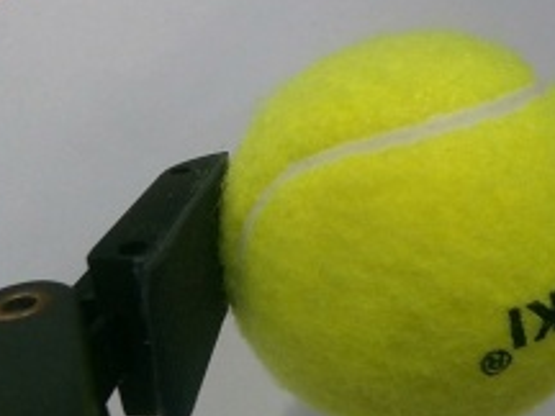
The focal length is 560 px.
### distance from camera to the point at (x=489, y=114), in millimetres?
78 mm.

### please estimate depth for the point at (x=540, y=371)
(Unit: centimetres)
7.9 cm.

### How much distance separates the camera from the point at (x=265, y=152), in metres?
0.091 m.

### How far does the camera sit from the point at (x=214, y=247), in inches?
4.0 in.

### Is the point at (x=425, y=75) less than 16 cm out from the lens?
Yes.

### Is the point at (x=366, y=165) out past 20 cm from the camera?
No.

